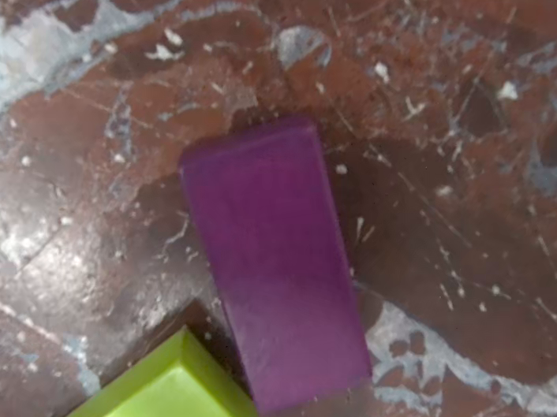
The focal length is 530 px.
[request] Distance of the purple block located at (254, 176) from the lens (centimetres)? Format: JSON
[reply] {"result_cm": 10.8}
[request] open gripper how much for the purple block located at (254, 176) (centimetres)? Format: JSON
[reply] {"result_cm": 2.8}
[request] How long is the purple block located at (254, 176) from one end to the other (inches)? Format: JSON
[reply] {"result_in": 2.4}
